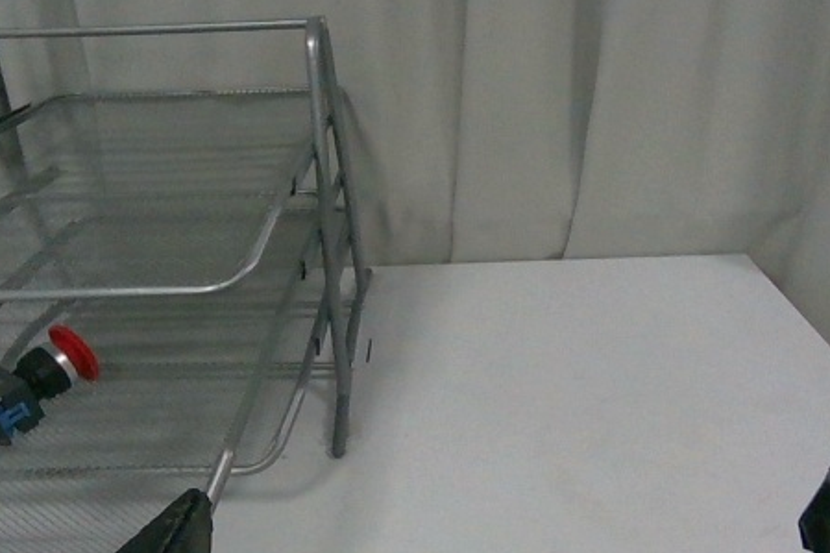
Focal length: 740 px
Counting only the direction the gripper points, the rack @ x=333, y=272 is ahead of the jaw tips by 38.2 centimetres.
The gap from the gripper tips to the button @ x=13, y=387 is around 35.7 centimetres.
The off-center distance of the rack @ x=333, y=272 from the gripper centerline is 7.1 centimetres to the left.
